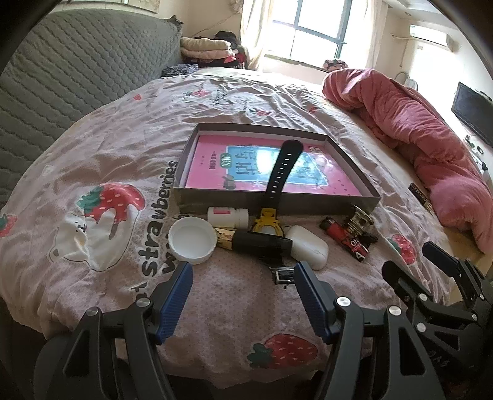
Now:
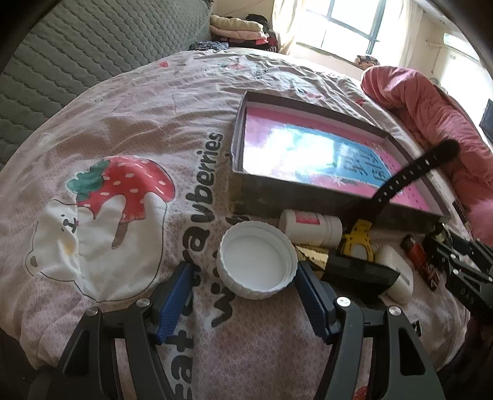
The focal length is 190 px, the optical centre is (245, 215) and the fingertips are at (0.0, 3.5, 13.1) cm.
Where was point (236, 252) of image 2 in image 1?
[181, 236]
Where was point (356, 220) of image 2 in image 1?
[261, 209]
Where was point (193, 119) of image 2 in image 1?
[159, 151]
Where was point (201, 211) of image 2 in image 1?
[159, 213]
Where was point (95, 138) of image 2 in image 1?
[90, 171]
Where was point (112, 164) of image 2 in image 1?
[105, 189]
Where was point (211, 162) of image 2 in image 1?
[169, 182]
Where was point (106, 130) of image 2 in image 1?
[97, 164]
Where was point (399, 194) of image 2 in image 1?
[323, 186]
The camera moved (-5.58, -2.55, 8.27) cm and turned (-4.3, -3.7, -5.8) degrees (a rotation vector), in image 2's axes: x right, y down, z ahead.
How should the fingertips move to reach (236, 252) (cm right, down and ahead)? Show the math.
Match in image 1: (181, 236)
Lens distortion: too large to triangulate
Depth ≈ 11.1 cm
Right of the camera = (x − centre x) × depth ÷ focal length = (236 − 245) × 11.1 ÷ 190 = -0.5 cm
Down from the camera = (y − centre y) × depth ÷ focal length = (252 − 215) × 11.1 ÷ 190 = 2.2 cm
From the fingertips = (right, down, depth) − fingertips = (-0.5, 2.2, 11.1) − (0.0, 3.5, 13.1) = (-0.5, -1.3, -2.0) cm
Between the fingers? maybe
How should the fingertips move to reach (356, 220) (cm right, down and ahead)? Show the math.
Match in image 1: (261, 209)
Lens distortion: too large to triangulate
Depth ≈ 13.7 cm
Right of the camera ≈ 9.2 cm
Down from the camera ≈ 0.4 cm
From the fingertips = (right, down, depth) − fingertips = (9.2, 0.4, 13.7) − (0.0, 3.5, 13.1) = (9.2, -3.1, 0.6) cm
Between the fingers? no
